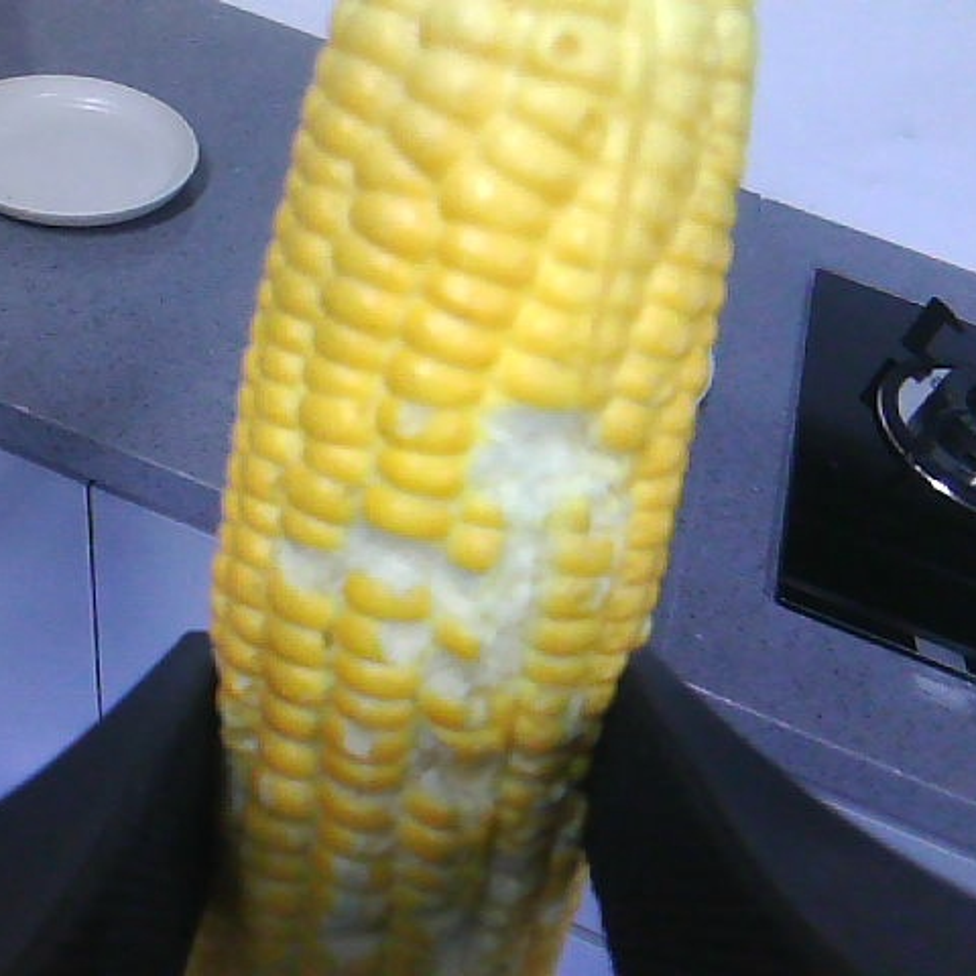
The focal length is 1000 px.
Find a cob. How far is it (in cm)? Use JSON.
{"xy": [493, 285], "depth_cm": 8.3}
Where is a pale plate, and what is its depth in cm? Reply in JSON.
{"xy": [64, 151], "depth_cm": 77.6}
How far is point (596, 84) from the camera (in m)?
0.079
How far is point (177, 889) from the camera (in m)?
0.098
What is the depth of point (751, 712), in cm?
55.8
